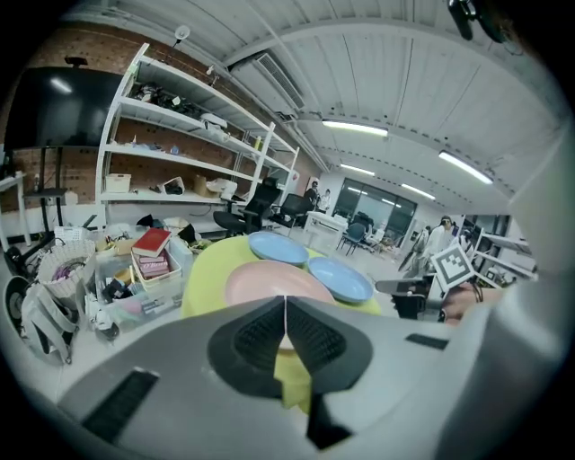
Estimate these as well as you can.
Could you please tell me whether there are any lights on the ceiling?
Yes, there are several lit strip lights on the ceiling.
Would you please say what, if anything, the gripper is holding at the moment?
The gripper doesn't appear to be holding anything.
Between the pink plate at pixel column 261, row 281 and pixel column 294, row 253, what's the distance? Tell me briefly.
Roughly 23.4 cm in a straight line.
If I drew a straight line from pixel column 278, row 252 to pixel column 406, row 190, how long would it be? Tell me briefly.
Roughly 620.3 cm.
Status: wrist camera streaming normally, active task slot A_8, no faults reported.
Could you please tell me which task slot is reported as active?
The active task slot is A_8.
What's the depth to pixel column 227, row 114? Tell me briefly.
Pixel column 227, row 114 sits about 154.5 cm away.
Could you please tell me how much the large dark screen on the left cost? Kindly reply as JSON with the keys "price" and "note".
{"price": null, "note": "The price of the screen can't be told from the photo."}
